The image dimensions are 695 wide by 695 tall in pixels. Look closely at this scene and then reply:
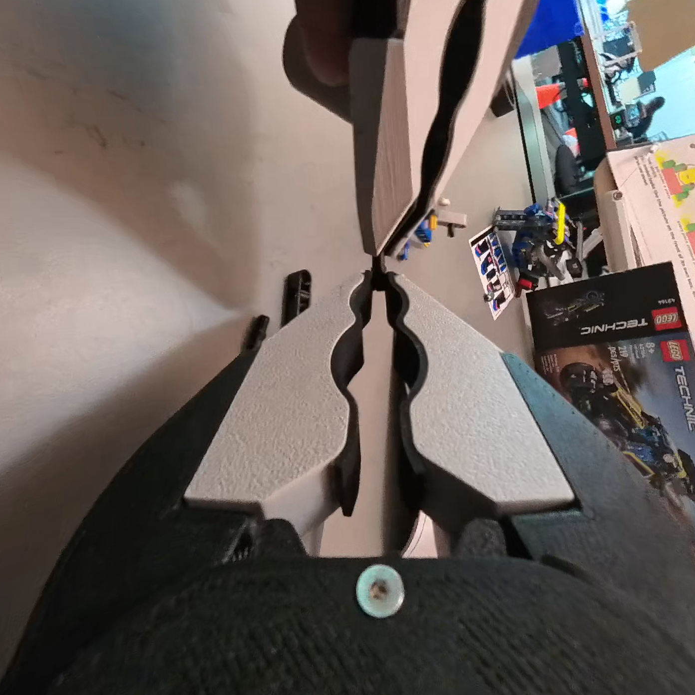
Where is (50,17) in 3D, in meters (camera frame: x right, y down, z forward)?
(-0.090, -0.102, 0.123)

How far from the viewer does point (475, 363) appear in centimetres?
8.9

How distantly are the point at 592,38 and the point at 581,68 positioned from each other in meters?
0.12

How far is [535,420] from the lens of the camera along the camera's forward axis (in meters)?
0.08

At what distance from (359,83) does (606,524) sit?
4.35 inches

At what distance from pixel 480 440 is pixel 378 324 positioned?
15.9cm

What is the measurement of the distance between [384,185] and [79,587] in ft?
0.36

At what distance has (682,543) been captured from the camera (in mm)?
57

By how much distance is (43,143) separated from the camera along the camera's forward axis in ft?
0.39

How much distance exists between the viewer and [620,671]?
1.74 inches

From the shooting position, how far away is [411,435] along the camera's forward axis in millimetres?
75

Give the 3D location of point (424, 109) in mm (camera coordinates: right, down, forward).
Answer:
(22, -67, 106)

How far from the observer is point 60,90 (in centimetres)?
12.3

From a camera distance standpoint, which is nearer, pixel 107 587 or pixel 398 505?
pixel 107 587

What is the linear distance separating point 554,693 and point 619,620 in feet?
0.04

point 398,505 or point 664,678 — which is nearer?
point 664,678

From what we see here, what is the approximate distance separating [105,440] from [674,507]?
1.498ft

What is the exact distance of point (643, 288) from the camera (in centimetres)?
36.3

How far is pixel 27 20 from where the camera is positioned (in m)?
0.12

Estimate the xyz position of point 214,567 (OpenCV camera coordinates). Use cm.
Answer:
(-1.6, 2.8, 5.7)
